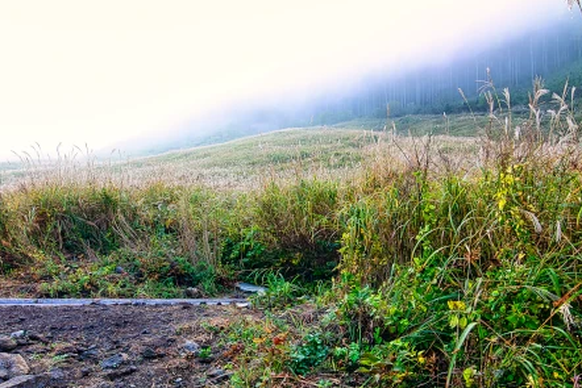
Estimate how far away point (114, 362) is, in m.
3.12
